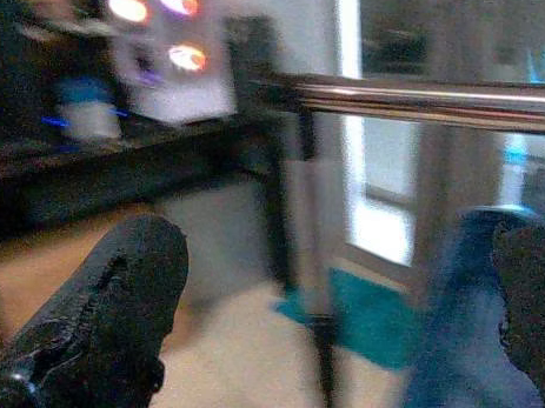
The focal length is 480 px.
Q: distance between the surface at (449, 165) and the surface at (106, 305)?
108.5 cm
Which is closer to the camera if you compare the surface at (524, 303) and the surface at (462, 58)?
the surface at (524, 303)
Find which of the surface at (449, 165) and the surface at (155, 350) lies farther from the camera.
the surface at (449, 165)
